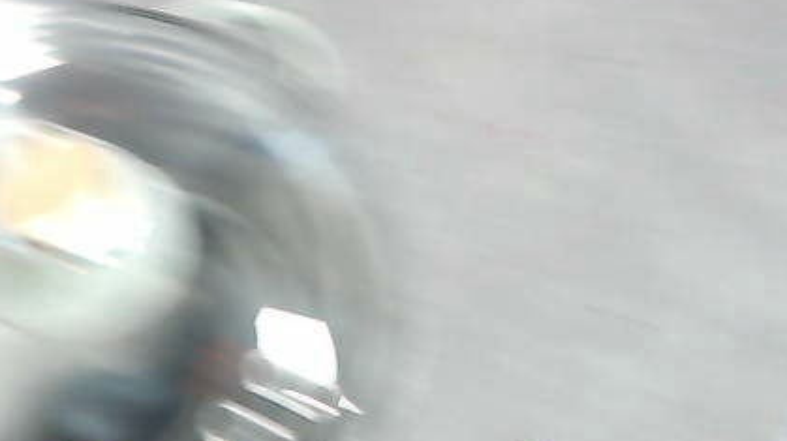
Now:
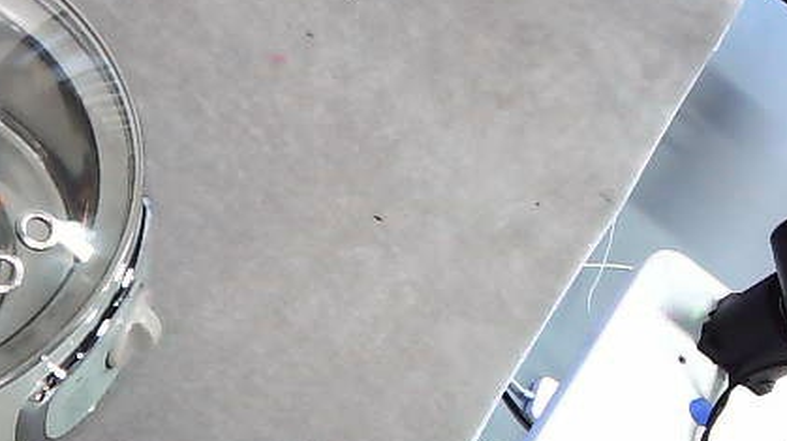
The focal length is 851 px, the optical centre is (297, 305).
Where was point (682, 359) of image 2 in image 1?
out of view
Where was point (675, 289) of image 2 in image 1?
out of view
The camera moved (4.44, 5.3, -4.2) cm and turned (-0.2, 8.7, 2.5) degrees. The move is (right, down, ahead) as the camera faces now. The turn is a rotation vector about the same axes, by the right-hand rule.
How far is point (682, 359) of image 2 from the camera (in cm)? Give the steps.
In image 1: out of view, so can't triangulate
Estimated depth ≈ 60.6 cm
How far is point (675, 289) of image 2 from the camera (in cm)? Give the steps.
In image 1: out of view, so can't triangulate
Estimated depth ≈ 64.2 cm
